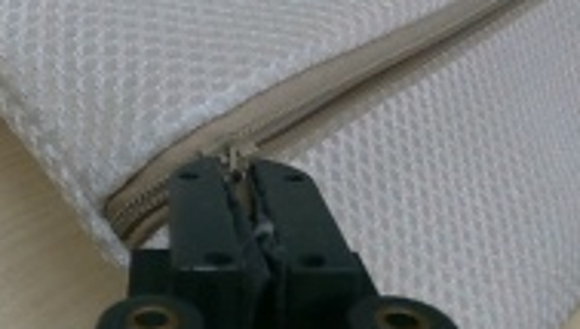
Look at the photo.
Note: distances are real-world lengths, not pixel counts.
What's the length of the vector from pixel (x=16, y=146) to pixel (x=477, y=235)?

About 11.9cm, straight-line.

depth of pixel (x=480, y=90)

Depth: 21.2cm.

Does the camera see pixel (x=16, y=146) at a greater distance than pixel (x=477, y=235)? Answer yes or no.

No.

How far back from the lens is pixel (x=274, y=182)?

Maybe 10.2cm.

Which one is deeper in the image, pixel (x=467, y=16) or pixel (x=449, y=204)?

It would be pixel (x=467, y=16).

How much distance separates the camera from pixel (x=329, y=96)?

It's about 17.8cm away.

